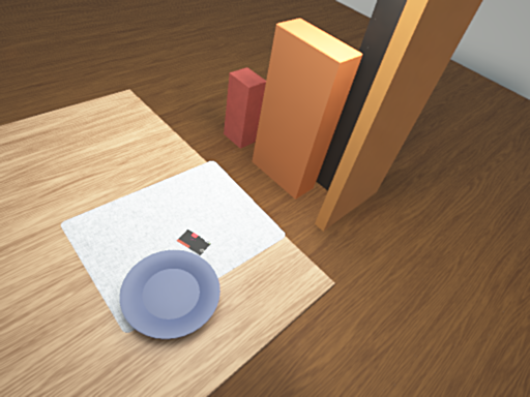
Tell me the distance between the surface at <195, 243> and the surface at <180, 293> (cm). 15.8 cm
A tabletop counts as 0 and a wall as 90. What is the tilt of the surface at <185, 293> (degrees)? 0°
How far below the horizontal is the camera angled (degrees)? 47°
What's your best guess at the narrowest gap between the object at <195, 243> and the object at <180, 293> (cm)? 2.0 cm
